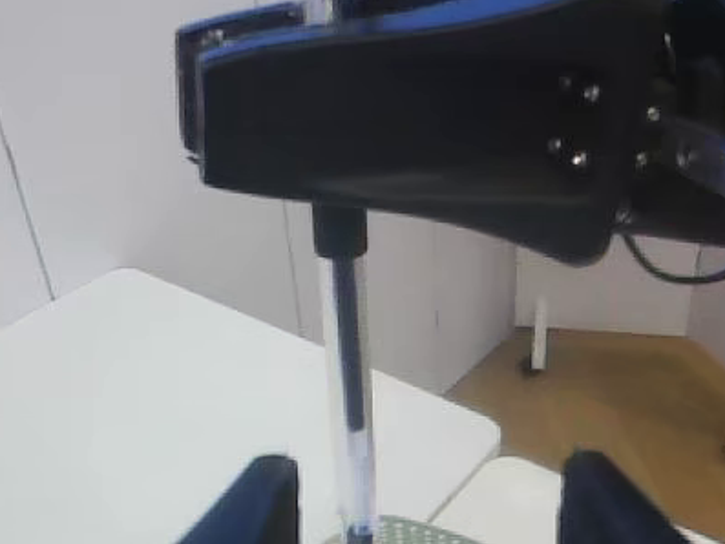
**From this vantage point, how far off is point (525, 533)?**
0.763 m

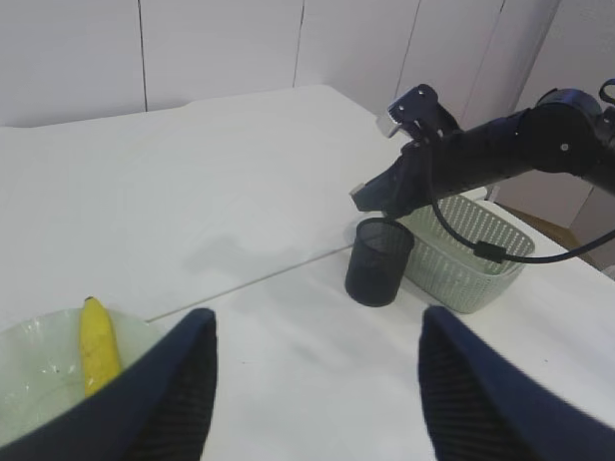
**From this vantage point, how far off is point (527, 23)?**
1.698 m

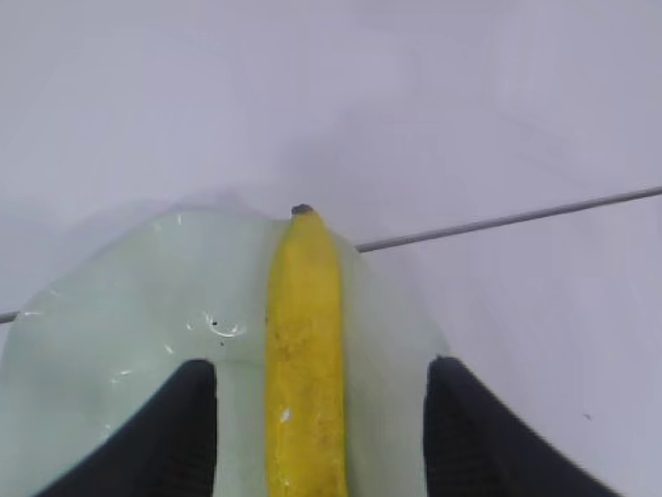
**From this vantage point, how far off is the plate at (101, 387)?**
0.315 m

